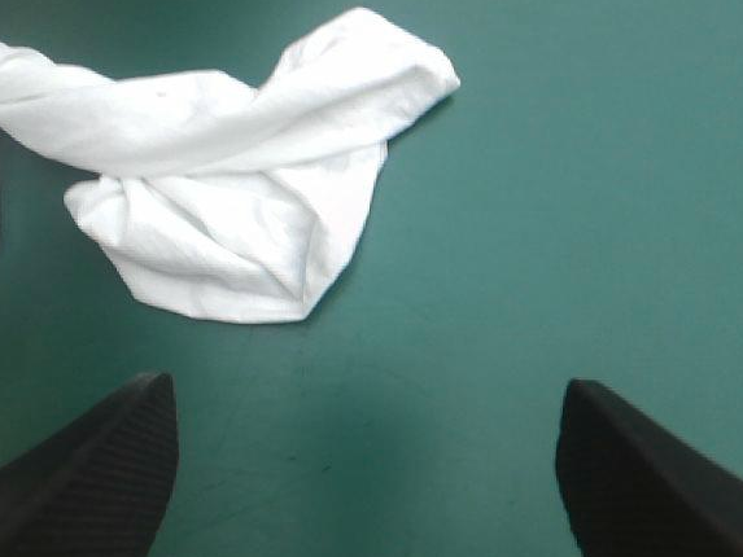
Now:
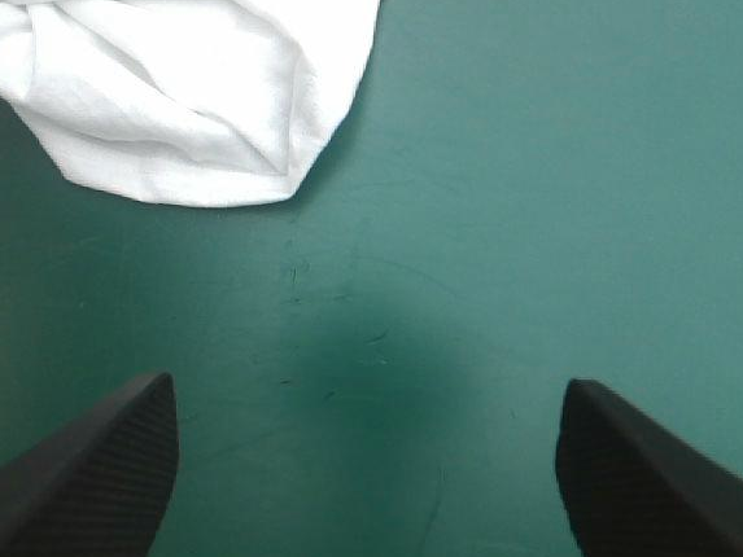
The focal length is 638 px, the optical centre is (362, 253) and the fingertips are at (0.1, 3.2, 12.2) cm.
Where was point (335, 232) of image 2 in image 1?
[335, 343]
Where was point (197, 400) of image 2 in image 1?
[220, 472]
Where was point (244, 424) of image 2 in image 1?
[255, 491]
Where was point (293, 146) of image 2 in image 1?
[308, 282]
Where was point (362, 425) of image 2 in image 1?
[349, 493]
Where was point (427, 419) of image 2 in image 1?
[400, 489]
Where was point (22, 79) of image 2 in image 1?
[115, 231]
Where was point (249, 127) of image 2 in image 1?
[275, 266]
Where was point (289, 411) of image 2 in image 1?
[292, 481]
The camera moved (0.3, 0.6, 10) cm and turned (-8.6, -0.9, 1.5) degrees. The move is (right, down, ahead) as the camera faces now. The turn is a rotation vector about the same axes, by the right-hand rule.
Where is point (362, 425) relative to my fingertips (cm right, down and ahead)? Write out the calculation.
In image 1: (349, 493)
Lens distortion: small
Corrected for the turn = (349, 493) rotated by (8.6, 0.9, -1.5) degrees = (364, 389)
Shift in y = 389 − 425 = -36 px
Pixels from centre = 389 − 253 = 136 px
Depth = (focal length × move down − pixels from centre × move ahead) / shift = (638 × 0.6 − 136 × 10) / (-36) = (382.8 − 1360) / (-36) = -977.2 / (-36) = 27.1 cm
Right of the camera = (x − centre x) × depth / focal length = (362 − 362) × 27.1 / 638 = 0.0 cm
Down from the camera = (y − centre y) × depth / focal length = (425 − 253) × 27.1 / 638 = 7.3 cm
Offset = (right, down, depth) − fingertips = (0.0, 7.3, 27.1) − (0.1, 3.2, 12.2) = (-0.1, 4.1, 14.9) cm
Between the fingers? no
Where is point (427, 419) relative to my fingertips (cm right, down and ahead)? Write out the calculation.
In image 1: (400, 489)
Lens distortion: small
Corrected for the turn = (400, 489) rotated by (8.6, 0.9, -1.5) degrees = (413, 384)
Shift in y = 384 − 419 = -35 px
Pixels from centre = 384 − 253 = 131 px
Depth = (focal length × move down − pixels from centre × move ahead) / shift = (638 × 0.6 − 131 × 10) / (-35) = (382.8 − 1310) / (-35) = -927.2 / (-35) = 26.5 cm
Right of the camera = (x − centre x) × depth / focal length = (427 − 362) × 26.5 / 638 = 2.7 cm
Down from the camera = (y − centre y) × depth / focal length = (419 − 253) × 26.5 / 638 = 6.9 cm
Offset = (right, down, depth) − fingertips = (2.7, 6.9, 26.5) − (0.1, 3.2, 12.2) = (2.6, 3.7, 14.3) cm
Between the fingers? no
